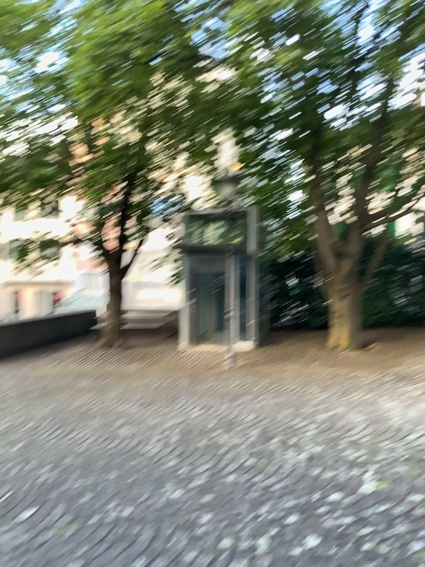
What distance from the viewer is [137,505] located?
3.08 m

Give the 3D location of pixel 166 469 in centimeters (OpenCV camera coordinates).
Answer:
(-35, 149, 365)

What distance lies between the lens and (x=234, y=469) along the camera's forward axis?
141 inches

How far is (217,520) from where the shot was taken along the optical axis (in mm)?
2783

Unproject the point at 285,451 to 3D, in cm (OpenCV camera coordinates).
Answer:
(60, 142, 382)

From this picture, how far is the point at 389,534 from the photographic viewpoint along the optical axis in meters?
2.49

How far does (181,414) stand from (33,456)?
1466 millimetres

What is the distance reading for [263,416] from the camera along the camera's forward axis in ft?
15.2

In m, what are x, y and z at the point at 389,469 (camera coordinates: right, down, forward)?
(1.26, 1.36, 3.32)

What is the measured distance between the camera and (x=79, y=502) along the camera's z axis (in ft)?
10.4

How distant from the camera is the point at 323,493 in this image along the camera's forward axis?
3084 millimetres

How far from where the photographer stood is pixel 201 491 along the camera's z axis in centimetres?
322

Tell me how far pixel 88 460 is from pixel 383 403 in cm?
283

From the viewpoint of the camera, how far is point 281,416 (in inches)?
180
